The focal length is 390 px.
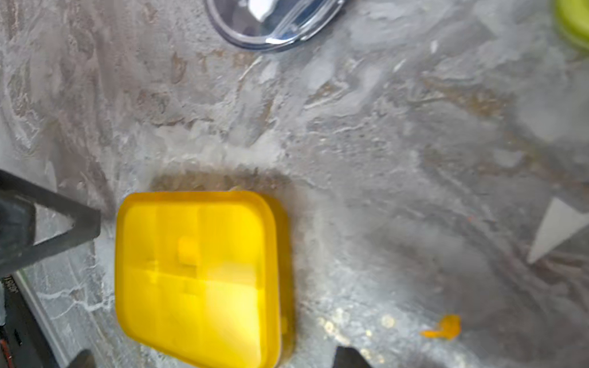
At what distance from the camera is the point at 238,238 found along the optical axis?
15.4 cm

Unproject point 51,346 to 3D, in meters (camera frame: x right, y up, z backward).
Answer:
(-0.185, -0.116, -0.271)

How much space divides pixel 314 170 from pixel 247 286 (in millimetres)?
51

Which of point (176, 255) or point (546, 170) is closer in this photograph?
point (546, 170)

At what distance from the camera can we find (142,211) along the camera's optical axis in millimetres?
183

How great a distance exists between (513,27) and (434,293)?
0.08 meters

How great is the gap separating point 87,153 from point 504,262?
0.24 meters

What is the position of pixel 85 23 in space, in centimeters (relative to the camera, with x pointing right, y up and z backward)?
(-15.0, 10.8, -24.7)

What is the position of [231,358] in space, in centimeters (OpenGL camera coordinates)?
(-2.7, -6.5, -15.8)

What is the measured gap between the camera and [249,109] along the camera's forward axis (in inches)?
7.00

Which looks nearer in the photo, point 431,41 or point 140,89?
point 431,41

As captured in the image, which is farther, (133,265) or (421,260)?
(133,265)

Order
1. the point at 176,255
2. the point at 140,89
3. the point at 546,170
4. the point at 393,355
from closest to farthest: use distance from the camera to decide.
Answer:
the point at 546,170, the point at 393,355, the point at 176,255, the point at 140,89

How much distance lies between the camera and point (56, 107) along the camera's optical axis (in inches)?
10.55

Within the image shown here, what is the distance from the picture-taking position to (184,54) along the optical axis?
199 millimetres

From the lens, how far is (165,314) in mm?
176

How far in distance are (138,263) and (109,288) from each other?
6.7cm

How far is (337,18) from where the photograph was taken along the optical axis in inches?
6.15

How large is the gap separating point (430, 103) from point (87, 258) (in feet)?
0.74

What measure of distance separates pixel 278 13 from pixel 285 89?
0.105 feet

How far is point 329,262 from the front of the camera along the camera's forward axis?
16.0cm

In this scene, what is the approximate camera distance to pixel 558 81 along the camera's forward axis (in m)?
0.12

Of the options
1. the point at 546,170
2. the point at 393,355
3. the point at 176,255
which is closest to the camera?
the point at 546,170
